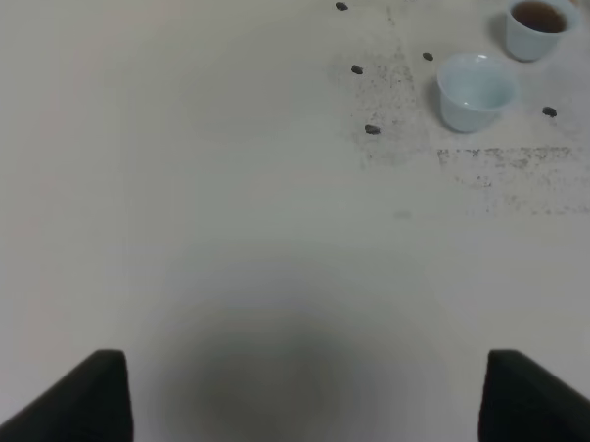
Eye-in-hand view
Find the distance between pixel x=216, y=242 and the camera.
36.6 cm

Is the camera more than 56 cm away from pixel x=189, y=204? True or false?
false

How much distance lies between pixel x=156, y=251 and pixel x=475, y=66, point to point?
25.3 cm

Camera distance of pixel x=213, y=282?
35.1 cm

